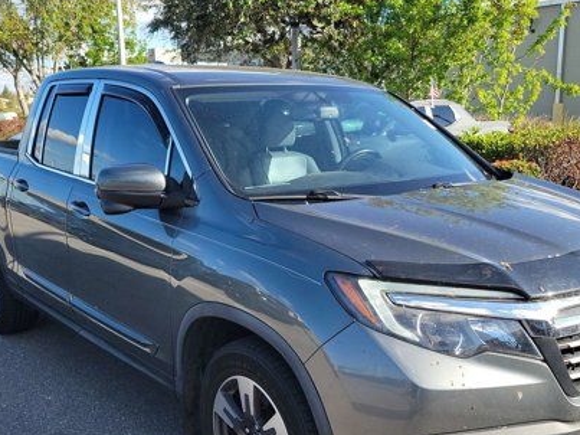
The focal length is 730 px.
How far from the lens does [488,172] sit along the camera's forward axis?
3829 mm

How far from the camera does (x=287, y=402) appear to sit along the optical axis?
248 cm

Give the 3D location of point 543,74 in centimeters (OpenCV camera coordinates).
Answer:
(438, -247, 1258)

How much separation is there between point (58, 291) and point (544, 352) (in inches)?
113

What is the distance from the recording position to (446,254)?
2420 mm

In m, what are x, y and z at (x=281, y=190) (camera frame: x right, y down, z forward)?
(-0.04, -0.11, 3.08)

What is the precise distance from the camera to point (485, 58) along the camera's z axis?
13038mm

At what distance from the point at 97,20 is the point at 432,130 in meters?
28.4

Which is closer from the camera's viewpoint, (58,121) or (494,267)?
(494,267)

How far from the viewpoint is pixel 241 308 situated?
265 centimetres

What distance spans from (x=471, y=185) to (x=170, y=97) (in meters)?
1.47

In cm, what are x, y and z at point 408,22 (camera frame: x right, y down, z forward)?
(198, -325, 1232)

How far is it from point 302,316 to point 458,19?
1072 centimetres

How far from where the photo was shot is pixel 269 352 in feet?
8.53

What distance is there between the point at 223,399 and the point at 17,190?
2.42 meters

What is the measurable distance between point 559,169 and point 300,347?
26.7ft

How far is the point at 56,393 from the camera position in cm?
431

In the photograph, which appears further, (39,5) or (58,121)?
(39,5)

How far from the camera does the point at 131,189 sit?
2977mm

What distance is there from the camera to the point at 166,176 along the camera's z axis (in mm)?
3231

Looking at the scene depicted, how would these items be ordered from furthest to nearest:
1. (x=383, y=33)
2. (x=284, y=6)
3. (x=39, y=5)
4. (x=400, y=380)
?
1. (x=39, y=5)
2. (x=284, y=6)
3. (x=383, y=33)
4. (x=400, y=380)

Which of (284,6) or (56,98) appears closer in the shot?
(56,98)

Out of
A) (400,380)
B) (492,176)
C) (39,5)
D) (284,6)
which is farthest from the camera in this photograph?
(39,5)
